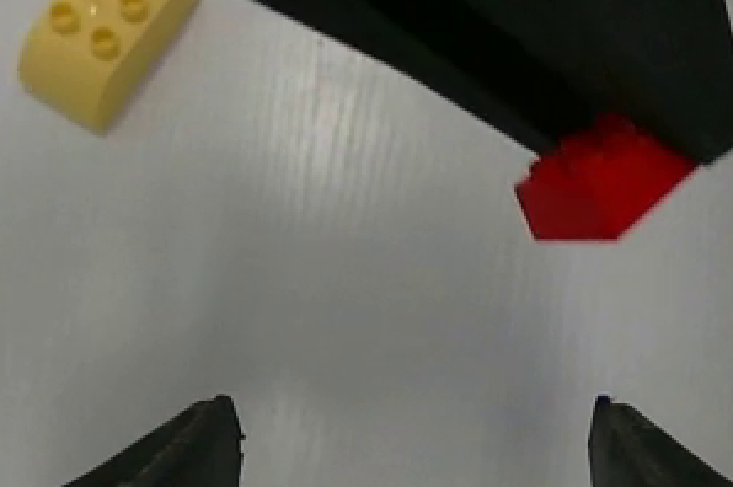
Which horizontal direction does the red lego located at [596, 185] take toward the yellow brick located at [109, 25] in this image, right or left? left
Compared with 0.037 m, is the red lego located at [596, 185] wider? no
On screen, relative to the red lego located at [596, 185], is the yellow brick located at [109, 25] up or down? up
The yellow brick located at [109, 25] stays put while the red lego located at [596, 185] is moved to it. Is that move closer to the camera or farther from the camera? farther
